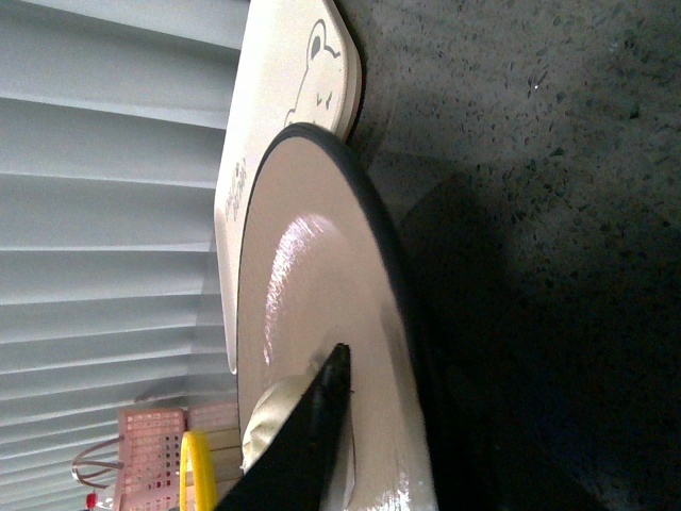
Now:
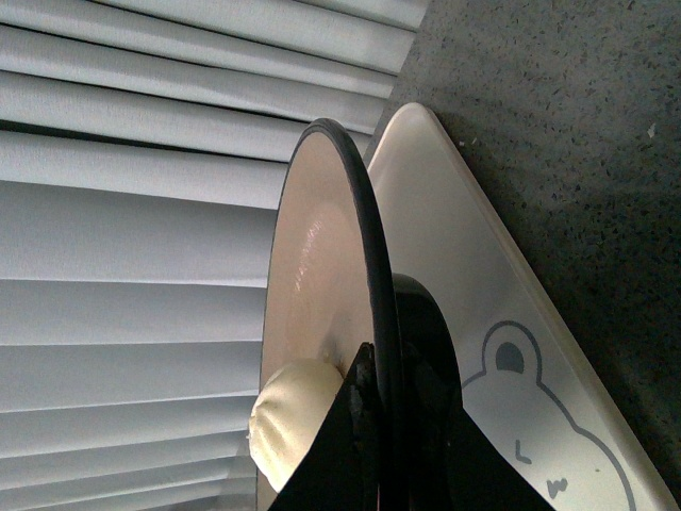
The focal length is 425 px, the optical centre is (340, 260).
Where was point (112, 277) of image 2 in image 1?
[50, 96]
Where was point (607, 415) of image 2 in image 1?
[341, 26]
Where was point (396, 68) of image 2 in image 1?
out of view
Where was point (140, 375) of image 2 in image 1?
[91, 223]
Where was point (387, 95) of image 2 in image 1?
out of view
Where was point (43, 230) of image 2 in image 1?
out of view
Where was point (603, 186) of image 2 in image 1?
out of view
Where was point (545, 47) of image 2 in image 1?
out of view
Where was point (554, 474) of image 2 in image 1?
[328, 90]
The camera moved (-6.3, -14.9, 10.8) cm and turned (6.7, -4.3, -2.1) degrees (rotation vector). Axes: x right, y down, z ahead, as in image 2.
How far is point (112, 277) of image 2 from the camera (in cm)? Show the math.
In image 1: (50, 96)
Lens distortion: small
With the camera's turn undone = (50, 96) rotated by (-6.7, 4.3, 2.1) degrees = (109, 148)
Parallax in y = 148 - 277 = -129 px
Pixels from centre = 148 - 260 = -112 px
Depth = (focal length × move down - pixels from centre × move ahead) / parallax = (425 × (-14.9) - (-112) × 10.8) / (-129) = (-6332.5 - (-1209.6)) / (-129) = -5122.9 / (-129) = 39.7 cm
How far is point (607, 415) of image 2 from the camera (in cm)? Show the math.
In image 1: (341, 26)
Lens distortion: small
With the camera's turn undone = (341, 26) rotated by (-6.7, 4.3, 2.1) degrees = (379, 87)
Parallax in y = 87 - 415 = -328 px
Pixels from centre = 87 - 260 = -173 px
Depth = (focal length × move down - pixels from centre × move ahead) / parallax = (425 × (-14.9) - (-173) × 10.8) / (-328) = (-6332.5 - (-1868.4)) / (-328) = -4464.1 / (-328) = 13.6 cm
